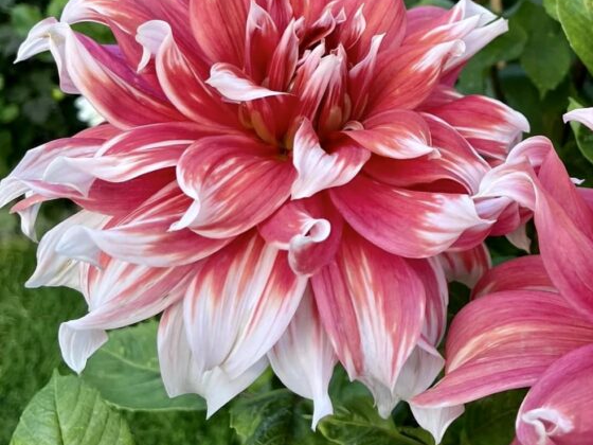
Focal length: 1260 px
Prompt: Width of the dahlia petal located at (506,344) please. Answer in centimeters. Just the number.
Response: 4.0

Prompt: what is distance of the dahlia petal located at (506,344) to the camera
Answer in centimeters. Just the number.
Response: 51.7

